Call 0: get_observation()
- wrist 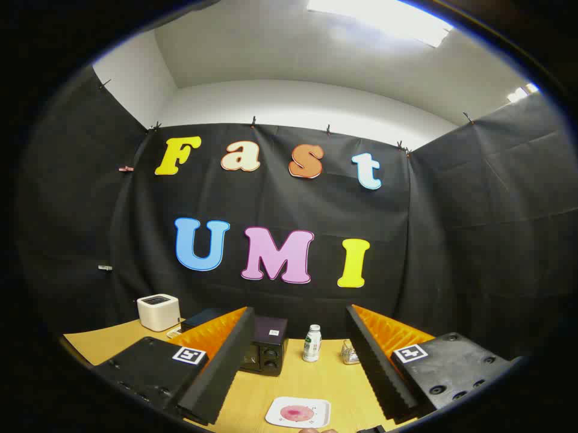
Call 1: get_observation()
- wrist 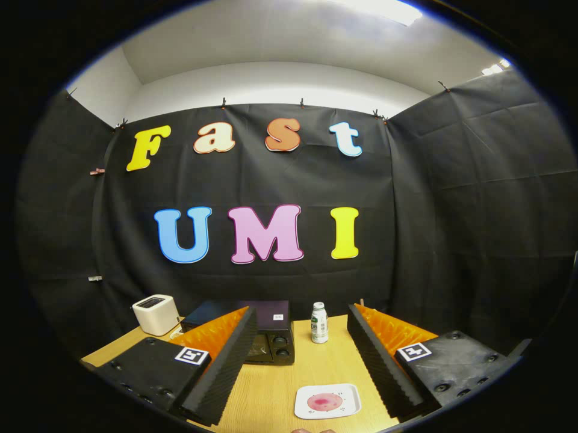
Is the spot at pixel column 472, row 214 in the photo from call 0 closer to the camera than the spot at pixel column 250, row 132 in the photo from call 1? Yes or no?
yes

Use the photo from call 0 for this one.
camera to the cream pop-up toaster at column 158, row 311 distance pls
602mm

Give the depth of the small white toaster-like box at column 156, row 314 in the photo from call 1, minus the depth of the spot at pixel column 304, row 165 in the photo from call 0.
-601mm

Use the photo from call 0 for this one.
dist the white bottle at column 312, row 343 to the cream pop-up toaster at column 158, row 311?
645mm

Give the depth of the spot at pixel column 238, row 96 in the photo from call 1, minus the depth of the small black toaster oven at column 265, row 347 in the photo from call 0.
765mm

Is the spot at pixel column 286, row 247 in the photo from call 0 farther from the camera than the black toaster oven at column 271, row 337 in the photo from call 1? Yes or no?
yes

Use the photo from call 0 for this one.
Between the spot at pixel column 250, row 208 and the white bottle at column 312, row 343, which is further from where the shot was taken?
the spot at pixel column 250, row 208

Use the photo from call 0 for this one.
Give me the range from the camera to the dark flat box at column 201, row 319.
560mm

